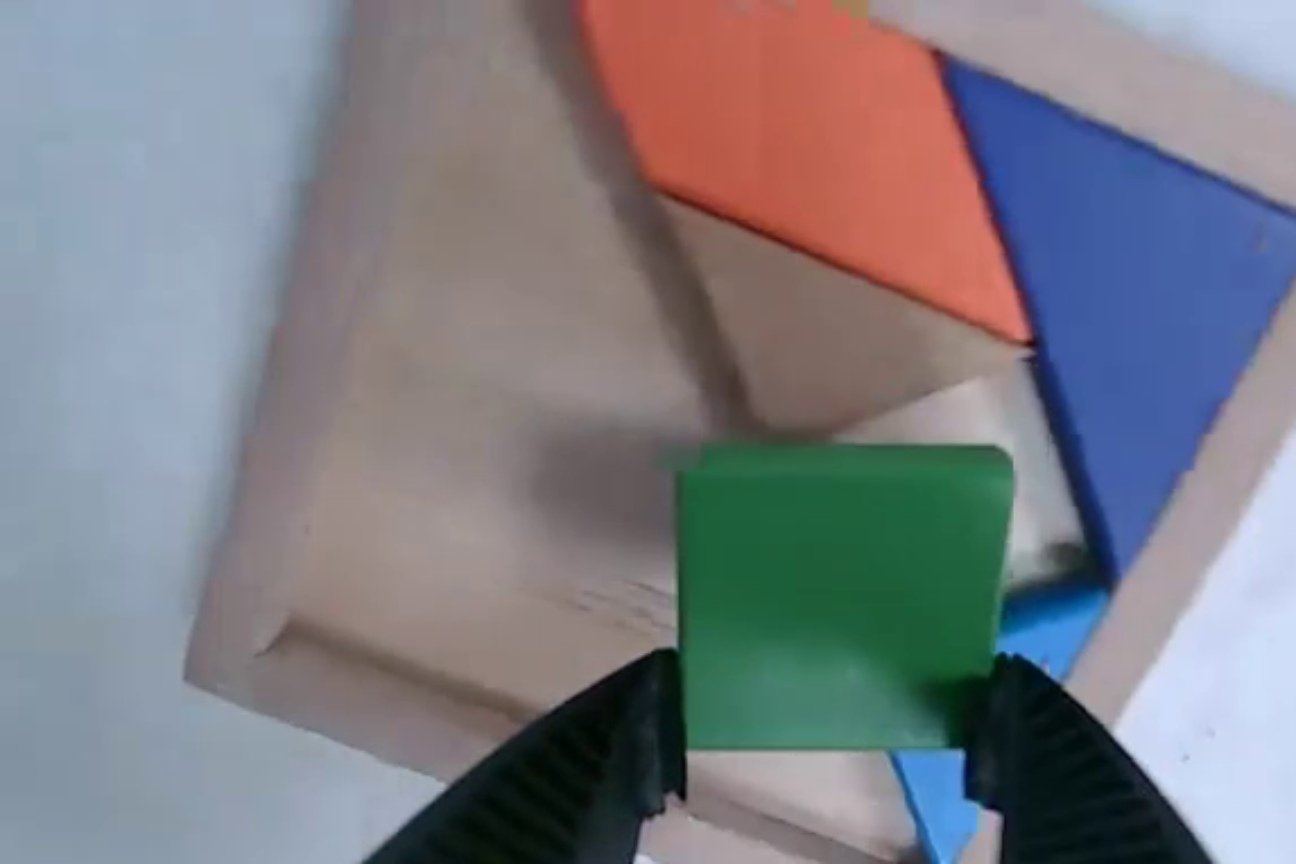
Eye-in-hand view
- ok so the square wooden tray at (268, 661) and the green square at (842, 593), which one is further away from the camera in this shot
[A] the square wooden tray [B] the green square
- [A] the square wooden tray
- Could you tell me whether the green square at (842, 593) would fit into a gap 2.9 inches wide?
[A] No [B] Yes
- [B] Yes
